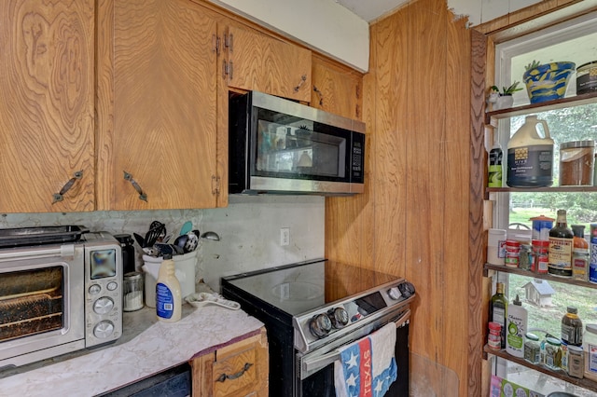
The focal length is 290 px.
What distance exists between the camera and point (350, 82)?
175cm

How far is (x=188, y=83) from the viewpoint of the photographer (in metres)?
1.10

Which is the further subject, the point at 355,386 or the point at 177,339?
the point at 355,386

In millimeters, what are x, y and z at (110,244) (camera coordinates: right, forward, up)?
(-576, 884, -142)

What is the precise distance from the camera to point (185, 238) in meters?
1.26

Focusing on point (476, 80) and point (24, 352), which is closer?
point (24, 352)

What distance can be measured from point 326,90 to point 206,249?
109cm

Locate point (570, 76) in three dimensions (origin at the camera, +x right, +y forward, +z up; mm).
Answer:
(1100, 1167, 493)

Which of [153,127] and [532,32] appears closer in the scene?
[153,127]

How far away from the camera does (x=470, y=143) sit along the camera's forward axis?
1.35m

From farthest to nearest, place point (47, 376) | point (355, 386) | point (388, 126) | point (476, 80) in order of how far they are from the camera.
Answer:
point (388, 126) > point (476, 80) > point (355, 386) > point (47, 376)

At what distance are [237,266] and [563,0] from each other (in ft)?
6.04

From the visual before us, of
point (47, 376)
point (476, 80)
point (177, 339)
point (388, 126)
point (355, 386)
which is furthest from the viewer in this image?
point (388, 126)

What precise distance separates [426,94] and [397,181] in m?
0.48

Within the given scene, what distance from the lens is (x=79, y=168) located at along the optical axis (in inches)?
35.3

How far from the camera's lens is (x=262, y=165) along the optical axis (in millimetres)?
1191

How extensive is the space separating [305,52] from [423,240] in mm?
1150

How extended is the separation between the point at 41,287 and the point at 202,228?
709 mm

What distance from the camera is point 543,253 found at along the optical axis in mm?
1185

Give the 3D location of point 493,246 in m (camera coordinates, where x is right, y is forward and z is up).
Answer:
(0.89, 1.31, -0.22)

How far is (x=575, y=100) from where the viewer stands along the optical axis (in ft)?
3.69

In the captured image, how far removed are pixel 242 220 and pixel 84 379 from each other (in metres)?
0.98

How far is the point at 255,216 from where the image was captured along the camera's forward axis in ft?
5.51
